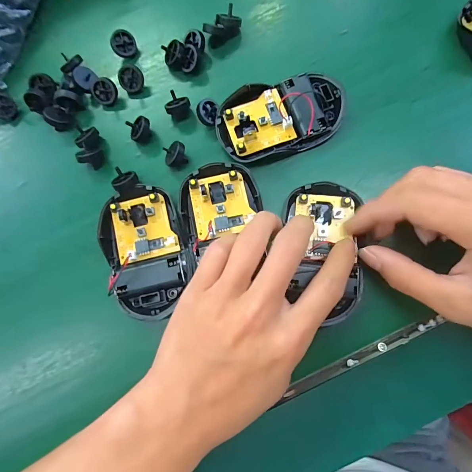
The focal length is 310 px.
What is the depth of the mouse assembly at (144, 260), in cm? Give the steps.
Edge pixels: (128, 188), (165, 318)
Physical size ≈ 10.0 cm
Size in pixels = √((165 − 128)² + (318 − 188)²) = 135 px
Depth = focal length × physical size / size in pixels = 310 × 10.0 / 135 = 23.0 cm
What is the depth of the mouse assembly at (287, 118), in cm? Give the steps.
Edge pixels: (215, 130), (344, 102)
Physical size ≈ 10.1 cm
Size in pixels = √((344 − 215)² + (130 − 102)²) = 132 px
Depth = focal length × physical size / size in pixels = 310 × 10.1 / 132 = 23.7 cm
